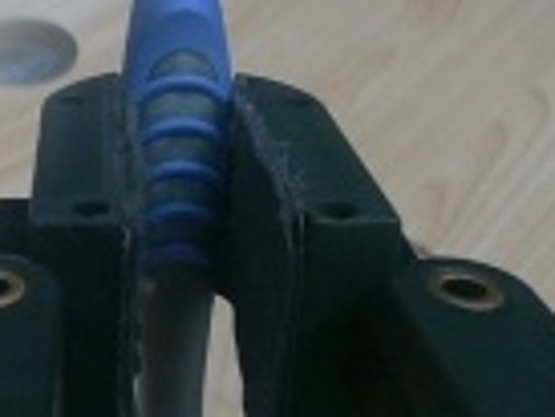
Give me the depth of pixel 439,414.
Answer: 68mm
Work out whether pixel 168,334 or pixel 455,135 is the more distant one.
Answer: pixel 455,135
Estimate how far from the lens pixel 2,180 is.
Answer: 307mm
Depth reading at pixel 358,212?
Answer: 81mm
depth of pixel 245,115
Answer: 98mm
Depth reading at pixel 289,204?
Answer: 82mm
